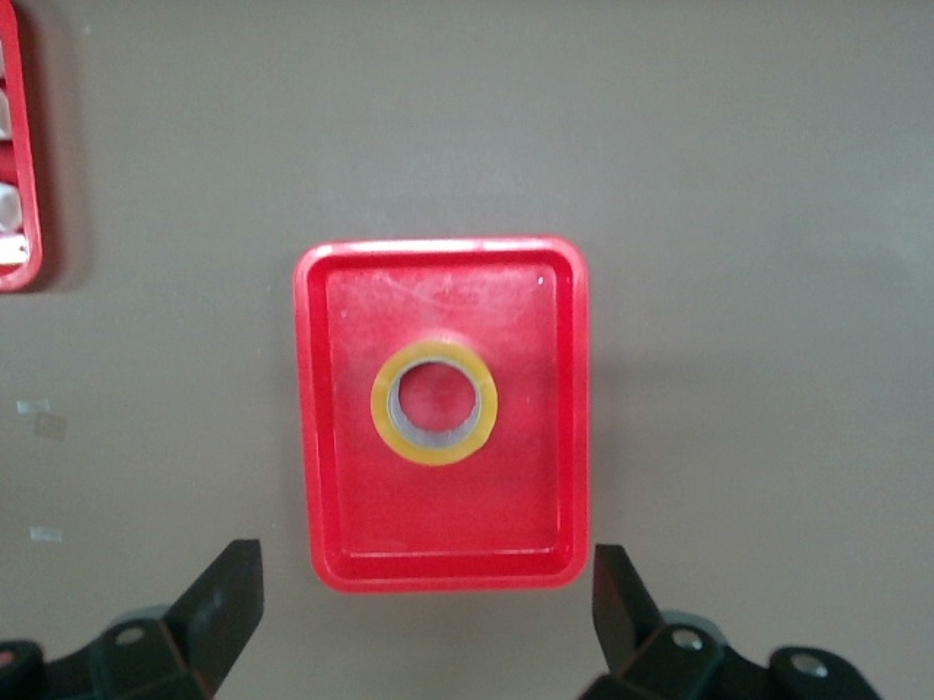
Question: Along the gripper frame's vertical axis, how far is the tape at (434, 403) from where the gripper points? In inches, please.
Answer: down 1.3

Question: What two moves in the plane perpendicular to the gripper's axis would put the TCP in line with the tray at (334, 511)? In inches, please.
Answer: left 4.7, down 5.5

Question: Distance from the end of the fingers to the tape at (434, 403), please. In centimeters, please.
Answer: 38.5

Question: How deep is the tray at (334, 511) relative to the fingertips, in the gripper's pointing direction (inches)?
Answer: 14.8

